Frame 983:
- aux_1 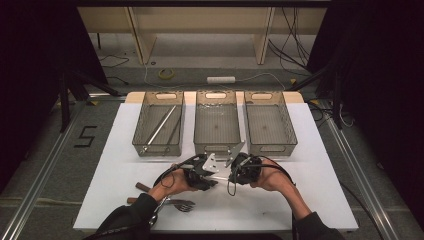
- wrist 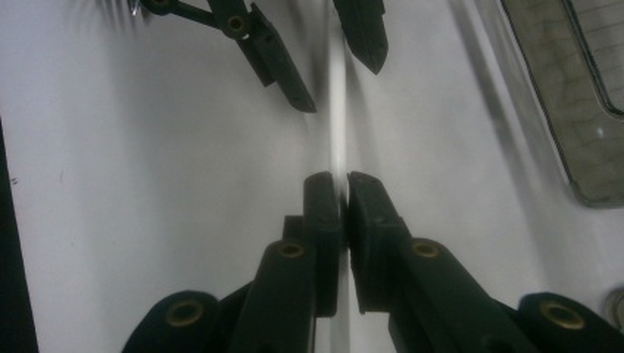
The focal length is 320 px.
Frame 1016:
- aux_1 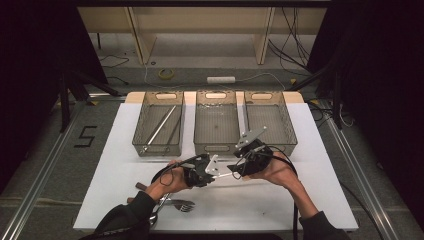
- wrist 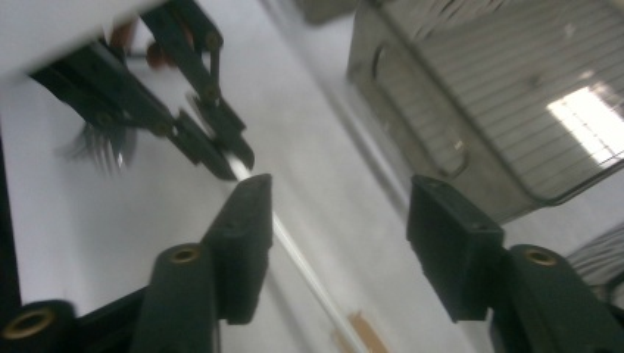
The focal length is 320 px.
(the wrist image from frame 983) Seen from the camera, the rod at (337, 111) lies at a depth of 12.1 cm.
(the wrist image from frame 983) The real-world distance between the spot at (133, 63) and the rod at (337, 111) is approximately 10.2 cm.
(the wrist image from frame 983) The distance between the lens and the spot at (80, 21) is 15.2 cm.
